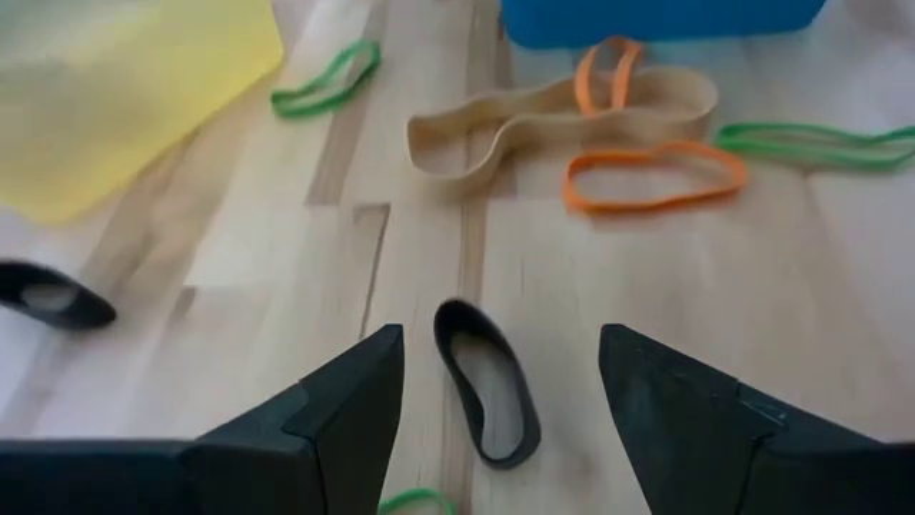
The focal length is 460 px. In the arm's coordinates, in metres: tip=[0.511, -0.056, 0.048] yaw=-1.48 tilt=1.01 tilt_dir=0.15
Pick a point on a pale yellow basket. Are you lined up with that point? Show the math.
Pale yellow basket: at (122, 69)
Going straight down, the gripper lands at: (510, 419)
Error right in the picture ≈ -0.176 m
Error up in the picture ≈ 0.160 m
Picture right, in the arm's axes = (cos(yaw), sin(yaw)) = (cos(-1.48), sin(-1.48)) = (0.091, -0.996)
Picture up, in the arm's axes = (-sin(yaw), cos(yaw)) = (0.996, 0.091)
Move = error right * picture right + error up * picture up = -0.176 * (0.091, -0.996) + 0.160 * (0.996, 0.091) = (0.143, 0.190) m
New position = tip + move = (0.511, -0.056) + (0.143, 0.190) = (0.654, 0.134) m
Distance to move = sqrt(0.143^2 + 0.190^2) = 0.238 m
Lined up (within 0.02 m)? 0.238 >= 0.02, so no
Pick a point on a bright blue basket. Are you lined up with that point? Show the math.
Bright blue basket: at (548, 23)
Going straight down, the gripper lands at: (510, 419)
Error right in the picture ≈ 0.036 m
Error up in the picture ≈ 0.212 m
Picture right, in the arm's axes = (cos(yaw), sin(yaw)) = (cos(-1.48), sin(-1.48)) = (0.091, -0.996)
Picture up, in the arm's axes = (-sin(yaw), cos(yaw)) = (0.996, 0.091)
Move = error right * picture right + error up * picture up = 0.036 * (0.091, -0.996) + 0.212 * (0.996, 0.091) = (0.214, -0.017) m
New position = tip + move = (0.511, -0.056) + (0.214, -0.017) = (0.725, -0.073) m
Distance to move = sqrt(0.214^2 + (-0.017)^2) = 0.215 m
Lined up (within 0.02 m)? 0.215 >= 0.02, so no
